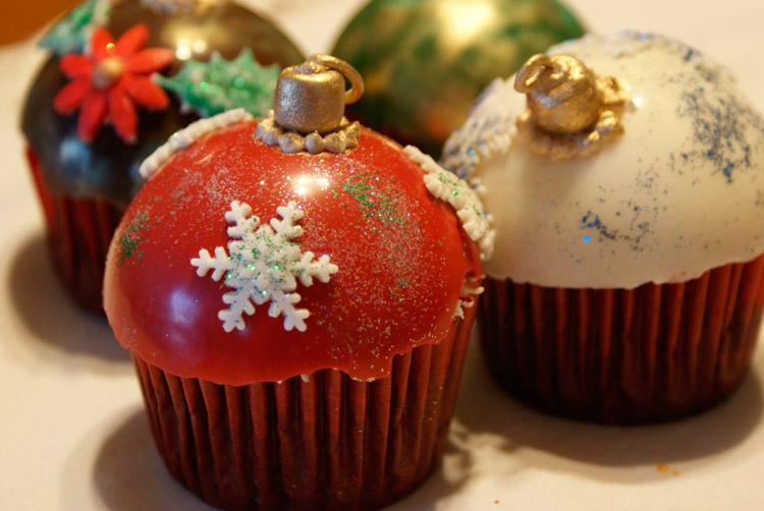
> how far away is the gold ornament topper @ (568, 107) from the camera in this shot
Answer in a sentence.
The photo places the gold ornament topper @ (568, 107) at a depth of 307 millimetres.
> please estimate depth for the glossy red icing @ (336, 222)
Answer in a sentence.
As far as I can tell, the glossy red icing @ (336, 222) is 285 millimetres from the camera.
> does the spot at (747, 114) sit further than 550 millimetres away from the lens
no
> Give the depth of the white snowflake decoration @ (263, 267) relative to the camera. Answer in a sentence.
From the lens, the white snowflake decoration @ (263, 267) is about 280 millimetres away.
